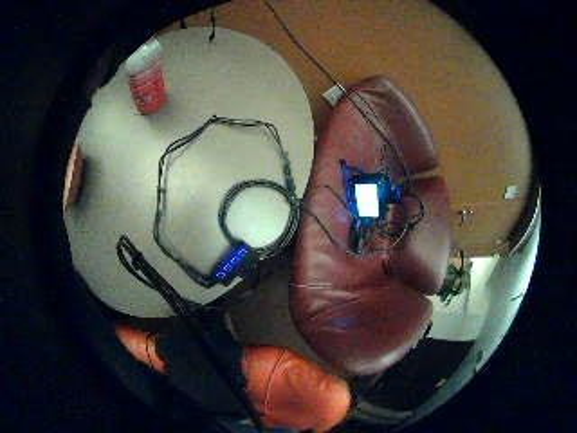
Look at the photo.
The point at (197, 105) lies at roughly 19.8 cm from the camera.
In camera coordinates, the point at (307, 280) has a depth of 28.1 cm.
The estimated depth of the point at (215, 143) from the camera is 22.7 cm.
The distance from the camera to the point at (314, 190) exceeds that to the point at (208, 184) by 11.4 cm.
A string stretched from the point at (289, 139) to the point at (197, 105) would measure 23.1 cm.
The point at (289, 139) is at a depth of 32.3 cm.
A string stretched from the point at (208, 184) to the point at (314, 190) would measure 23.5 cm.
Measured from the camera, the point at (291, 101) is 33.6 cm away.
